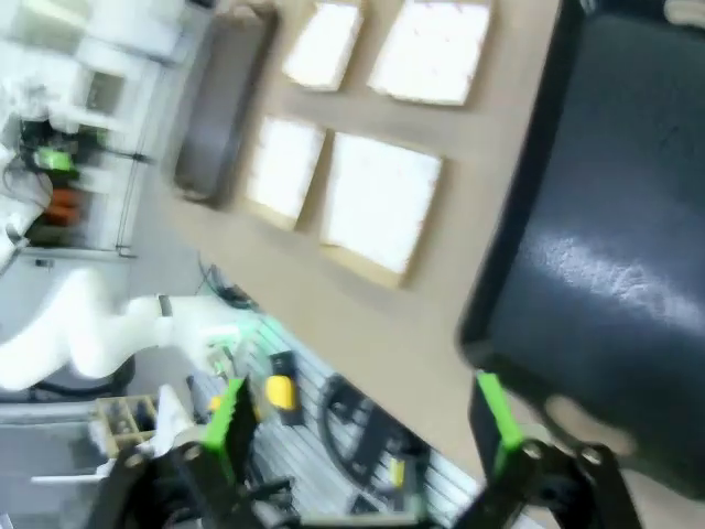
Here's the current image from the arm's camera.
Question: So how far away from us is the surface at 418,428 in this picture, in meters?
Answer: 0.406

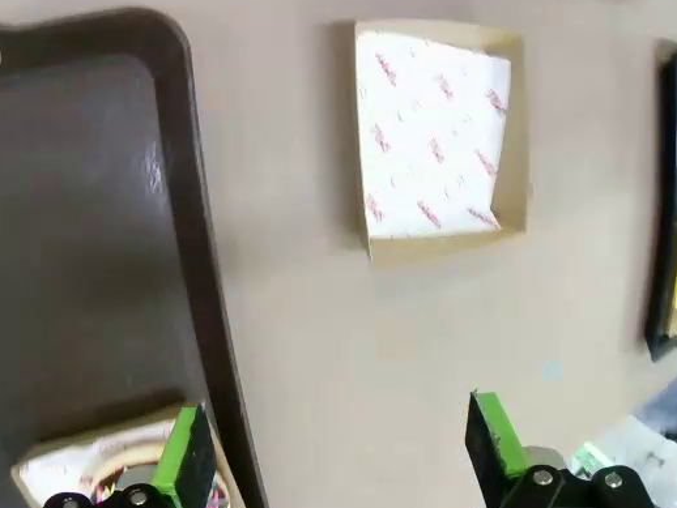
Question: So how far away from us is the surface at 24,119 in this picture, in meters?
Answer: 0.204

